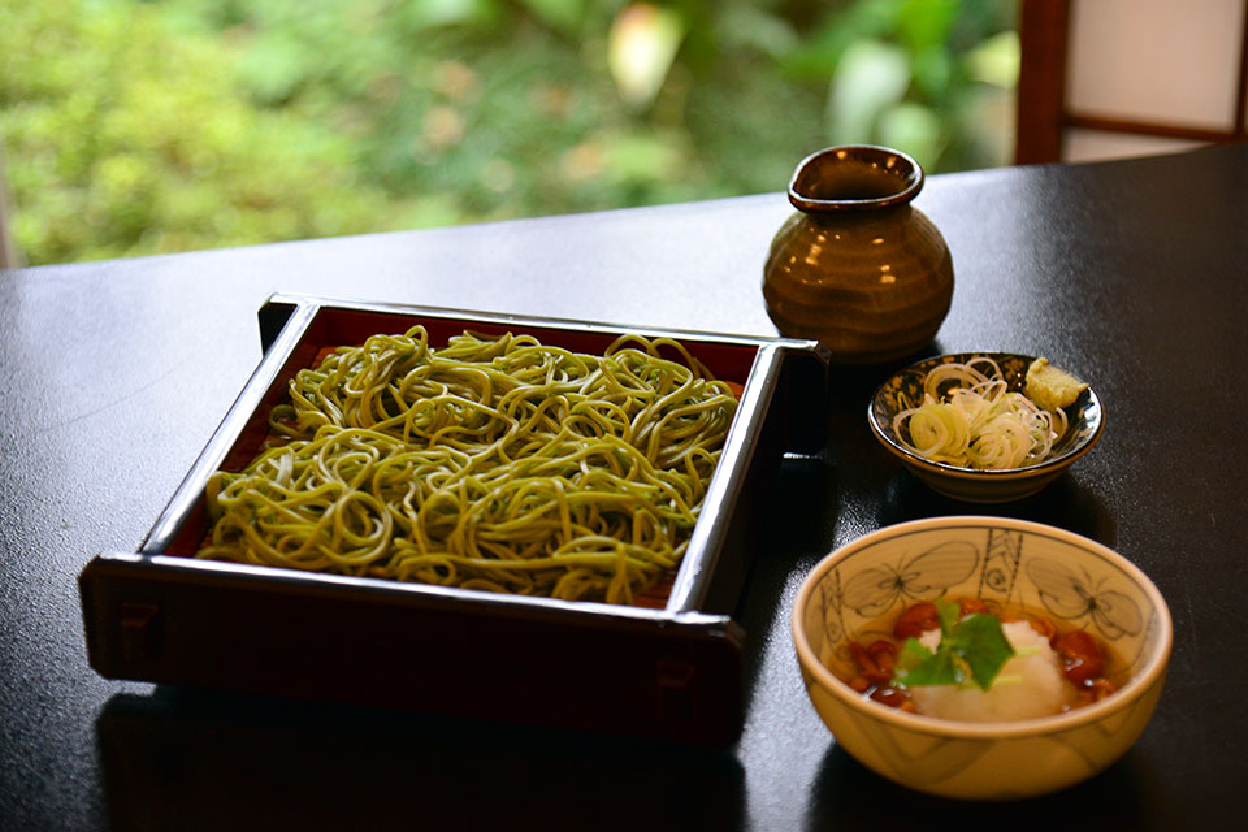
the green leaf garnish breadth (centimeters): 3
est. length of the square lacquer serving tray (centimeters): 21
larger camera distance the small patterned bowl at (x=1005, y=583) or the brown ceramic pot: brown ceramic pot
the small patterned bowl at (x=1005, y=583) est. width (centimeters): 11
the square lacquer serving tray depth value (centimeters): 69
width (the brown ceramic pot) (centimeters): 7
